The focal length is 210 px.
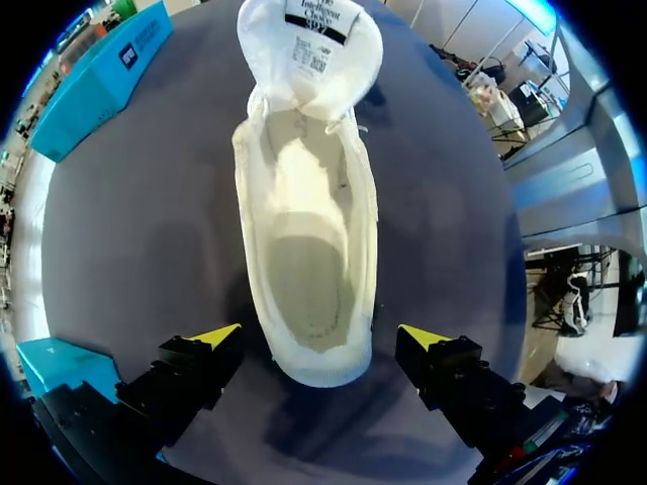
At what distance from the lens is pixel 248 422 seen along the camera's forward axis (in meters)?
0.169

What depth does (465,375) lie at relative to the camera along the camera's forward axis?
0.049 metres

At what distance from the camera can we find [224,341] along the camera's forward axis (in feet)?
0.270

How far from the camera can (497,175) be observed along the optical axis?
0.242m

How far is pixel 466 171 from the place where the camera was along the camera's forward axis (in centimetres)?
23.3

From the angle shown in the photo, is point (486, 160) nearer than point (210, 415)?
No

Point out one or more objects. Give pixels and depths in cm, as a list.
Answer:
- shoe [308,201]: 19.0 cm

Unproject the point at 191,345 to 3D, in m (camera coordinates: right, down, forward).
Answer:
(-0.052, 0.039, 0.067)

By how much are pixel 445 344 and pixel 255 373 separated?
182 mm

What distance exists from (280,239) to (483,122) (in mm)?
408

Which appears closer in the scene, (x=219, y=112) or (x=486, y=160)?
(x=219, y=112)

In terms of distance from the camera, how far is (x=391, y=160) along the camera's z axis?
0.721ft

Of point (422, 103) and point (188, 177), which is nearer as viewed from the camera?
point (188, 177)

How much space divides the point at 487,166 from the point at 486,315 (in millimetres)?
224

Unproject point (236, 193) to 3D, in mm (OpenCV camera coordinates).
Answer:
(-86, -54, 198)

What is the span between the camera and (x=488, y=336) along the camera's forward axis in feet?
0.686

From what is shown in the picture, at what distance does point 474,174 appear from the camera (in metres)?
0.234

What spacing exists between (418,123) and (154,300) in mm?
390
